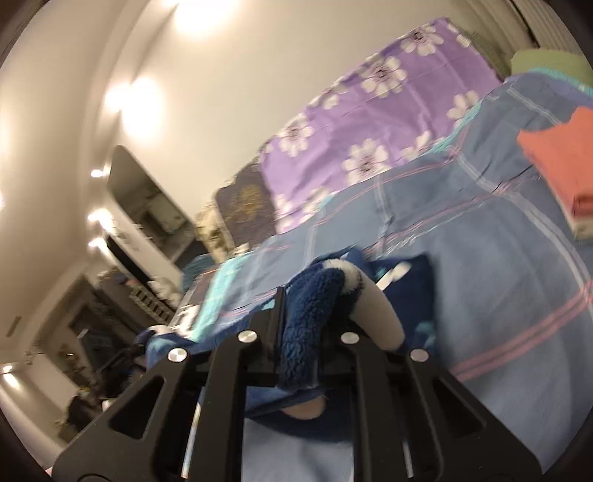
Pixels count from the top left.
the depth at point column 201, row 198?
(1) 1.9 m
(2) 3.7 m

1

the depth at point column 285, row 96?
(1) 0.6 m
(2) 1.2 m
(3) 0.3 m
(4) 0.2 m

2

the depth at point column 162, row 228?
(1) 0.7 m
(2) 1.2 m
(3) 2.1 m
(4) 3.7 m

4

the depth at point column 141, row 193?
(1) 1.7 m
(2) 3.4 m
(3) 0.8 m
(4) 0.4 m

2

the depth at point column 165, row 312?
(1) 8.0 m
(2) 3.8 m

2

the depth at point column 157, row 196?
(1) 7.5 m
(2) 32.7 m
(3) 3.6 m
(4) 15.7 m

3

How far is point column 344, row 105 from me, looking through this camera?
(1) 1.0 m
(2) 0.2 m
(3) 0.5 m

1

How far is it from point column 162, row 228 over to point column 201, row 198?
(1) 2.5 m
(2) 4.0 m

1

